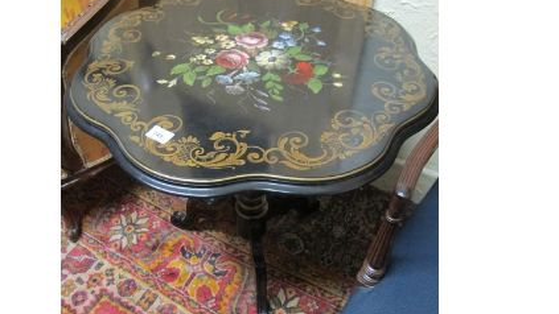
Of the chair arm at pixel x=397, y=209 and the black lacquered table, the lower depth value goes to the chair arm.
